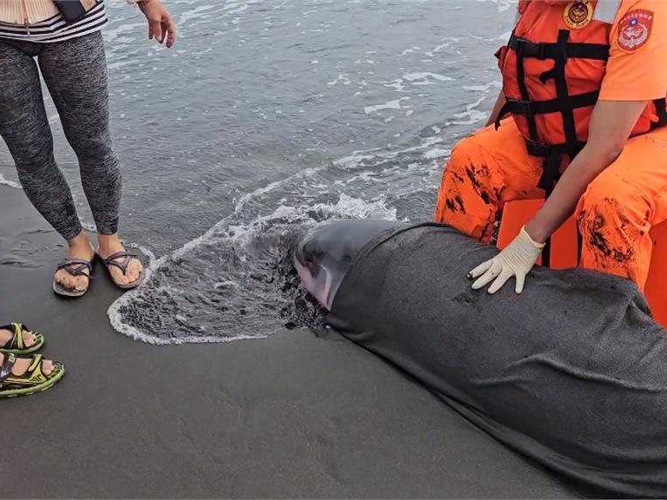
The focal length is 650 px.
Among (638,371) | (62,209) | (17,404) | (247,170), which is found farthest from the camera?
(247,170)

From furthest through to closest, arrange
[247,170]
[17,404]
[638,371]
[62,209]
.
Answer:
[247,170]
[62,209]
[17,404]
[638,371]

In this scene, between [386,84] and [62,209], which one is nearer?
[62,209]

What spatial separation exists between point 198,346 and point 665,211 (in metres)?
2.21

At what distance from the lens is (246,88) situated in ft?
22.3

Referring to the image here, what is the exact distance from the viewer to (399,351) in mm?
3015

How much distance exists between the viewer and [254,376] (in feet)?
9.96

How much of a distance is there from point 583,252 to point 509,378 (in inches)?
24.1

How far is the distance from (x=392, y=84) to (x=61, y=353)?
469cm

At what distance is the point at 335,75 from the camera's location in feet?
23.1

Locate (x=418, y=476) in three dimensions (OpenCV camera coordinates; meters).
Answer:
(0.33, 0.88, 2.51)

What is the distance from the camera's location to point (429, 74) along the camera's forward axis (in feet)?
23.2

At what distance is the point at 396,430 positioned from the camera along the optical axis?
8.93 feet

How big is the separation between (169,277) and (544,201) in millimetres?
2171

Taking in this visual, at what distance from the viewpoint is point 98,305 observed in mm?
3555

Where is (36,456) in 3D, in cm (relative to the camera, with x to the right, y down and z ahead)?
(-119, 83, 263)

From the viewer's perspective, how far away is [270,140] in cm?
572

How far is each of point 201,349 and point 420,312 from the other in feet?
3.65

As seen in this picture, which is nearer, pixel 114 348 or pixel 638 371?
pixel 638 371

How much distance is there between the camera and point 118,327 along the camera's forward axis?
3381mm

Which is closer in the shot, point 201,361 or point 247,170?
point 201,361

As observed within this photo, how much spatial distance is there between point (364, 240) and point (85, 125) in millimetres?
1531

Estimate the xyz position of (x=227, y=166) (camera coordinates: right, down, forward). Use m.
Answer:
(-0.86, -0.68, 5.28)
